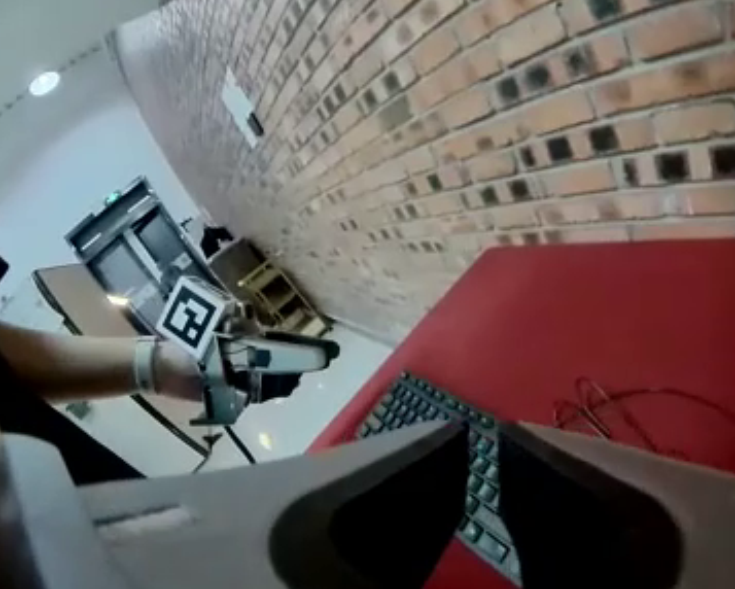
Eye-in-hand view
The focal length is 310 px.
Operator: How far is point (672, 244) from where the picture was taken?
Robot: Approximately 32.1 centimeters.
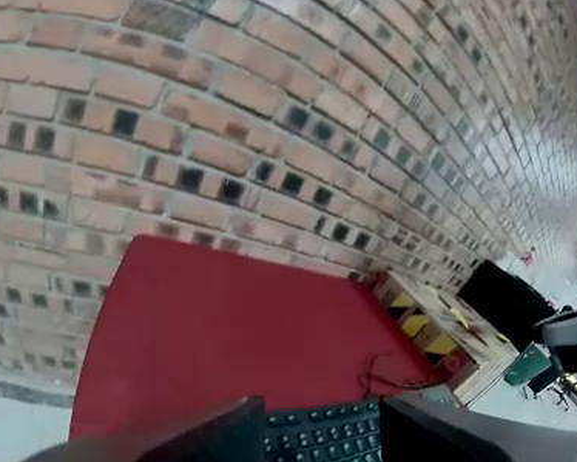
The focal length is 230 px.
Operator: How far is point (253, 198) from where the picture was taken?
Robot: Approximately 49.7 centimeters.
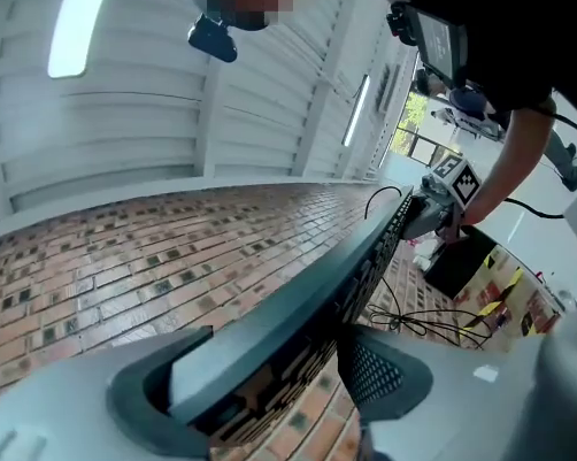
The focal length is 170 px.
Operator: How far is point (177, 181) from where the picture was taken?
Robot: Approximately 114.0 centimeters.
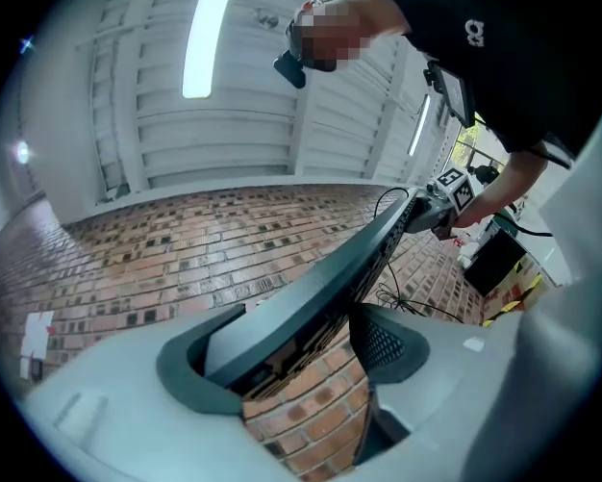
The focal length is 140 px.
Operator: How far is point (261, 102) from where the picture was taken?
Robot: Approximately 102.8 centimeters.
